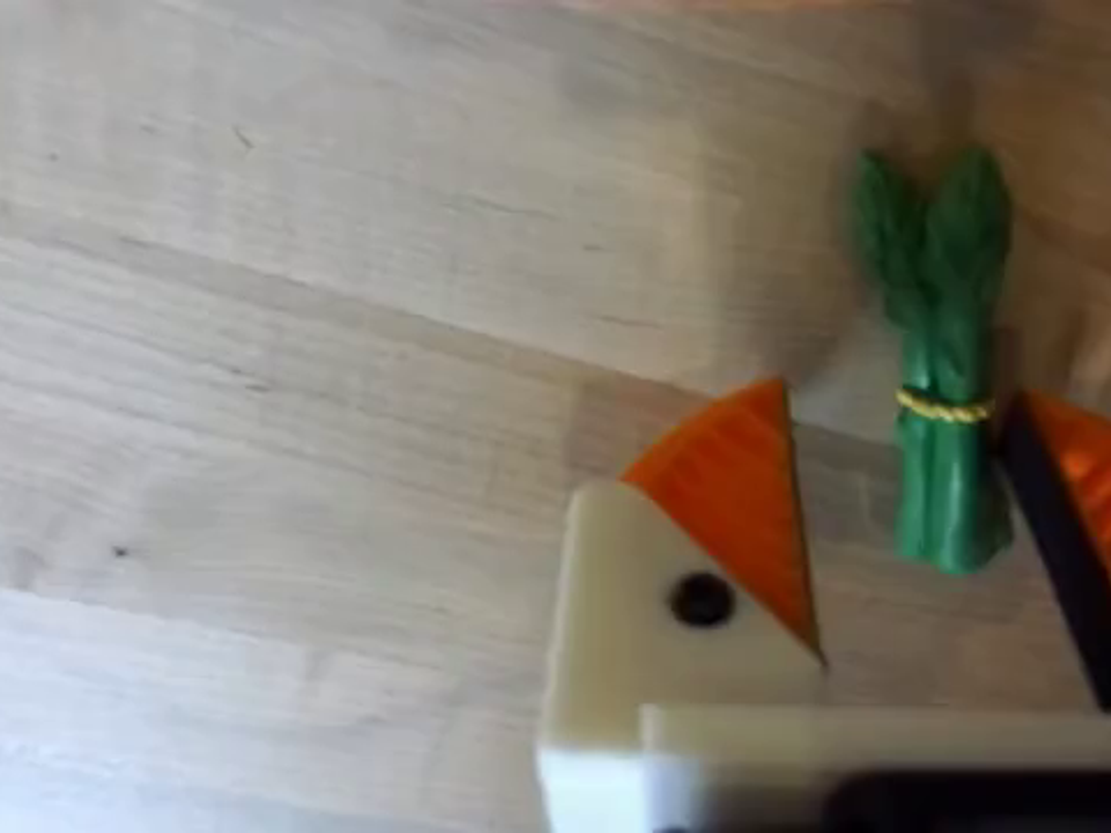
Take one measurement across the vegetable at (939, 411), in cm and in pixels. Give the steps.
Real size ~ 9.3 cm
Opposite edges: (930, 190), (947, 571)
Size in pixels = sqrt((947 - 930)**2 + (571 - 190)**2) = 381 px
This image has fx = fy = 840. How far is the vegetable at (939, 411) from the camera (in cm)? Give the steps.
Depth = focal length * real size / size in pixels = 840 * 9.3 / 381 = 20.5 cm
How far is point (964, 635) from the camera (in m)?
0.231
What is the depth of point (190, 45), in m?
0.172
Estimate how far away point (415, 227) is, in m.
0.187
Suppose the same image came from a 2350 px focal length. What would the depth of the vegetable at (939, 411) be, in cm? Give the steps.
Depth = focal length * real size / size in pixels = 2350 * 9.3 / 381 = 57.4 cm
